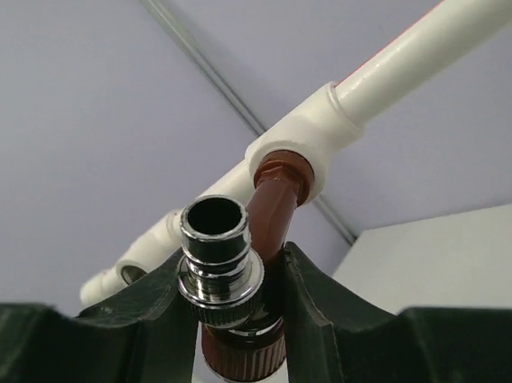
Along the gripper's pointing direction, the faucet located at 274,205 lies ahead of the fingertips by 0.6 centimeters.
The ribbed dark-red knob located at 245,354 is located 5.0 centimeters from the end effector's fingertips.
To center on the faucet located at 274,205, the arm must translate right.
